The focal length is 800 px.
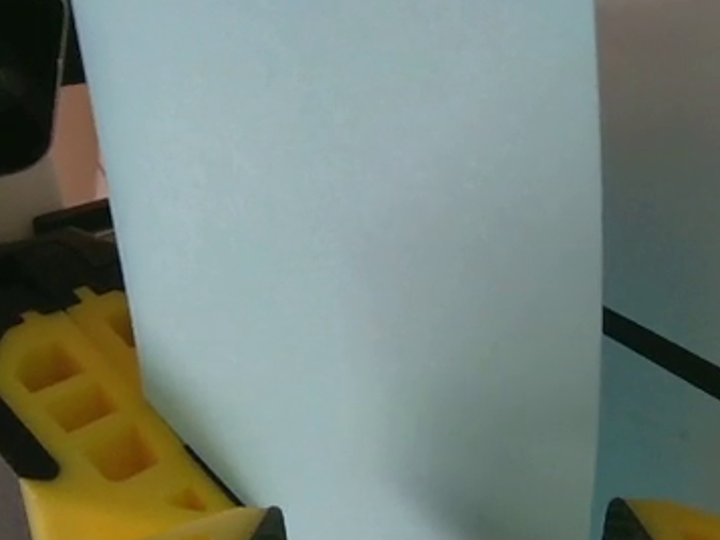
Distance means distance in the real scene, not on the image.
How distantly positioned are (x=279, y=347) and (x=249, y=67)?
0.130 feet

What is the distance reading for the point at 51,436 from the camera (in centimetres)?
13.7

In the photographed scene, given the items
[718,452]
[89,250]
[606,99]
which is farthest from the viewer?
[89,250]

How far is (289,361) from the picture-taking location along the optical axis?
0.115m

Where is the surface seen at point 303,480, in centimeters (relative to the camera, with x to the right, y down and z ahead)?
(-0.8, 3.2, 12.3)

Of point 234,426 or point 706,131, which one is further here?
point 234,426

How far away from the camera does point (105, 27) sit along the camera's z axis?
11.7 cm

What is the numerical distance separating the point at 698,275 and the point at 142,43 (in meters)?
0.082

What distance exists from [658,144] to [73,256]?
122 mm

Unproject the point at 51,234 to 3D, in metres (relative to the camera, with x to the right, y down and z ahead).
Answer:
(-0.067, -0.008, 0.181)

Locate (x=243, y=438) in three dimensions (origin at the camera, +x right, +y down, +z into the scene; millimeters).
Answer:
(-18, 27, 129)

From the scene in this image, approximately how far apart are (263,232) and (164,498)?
0.051 m

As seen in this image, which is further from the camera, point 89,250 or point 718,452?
point 89,250

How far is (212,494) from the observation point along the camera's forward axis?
0.134 m

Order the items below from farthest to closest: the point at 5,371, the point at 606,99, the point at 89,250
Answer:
the point at 89,250 > the point at 5,371 > the point at 606,99

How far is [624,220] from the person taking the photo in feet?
0.378

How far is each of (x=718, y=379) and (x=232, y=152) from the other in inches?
2.74

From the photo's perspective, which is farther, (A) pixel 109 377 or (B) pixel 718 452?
(A) pixel 109 377

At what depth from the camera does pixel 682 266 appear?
10.4cm

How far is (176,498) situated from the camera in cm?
13.3

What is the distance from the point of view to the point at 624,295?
0.377 feet

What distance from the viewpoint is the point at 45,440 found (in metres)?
0.136
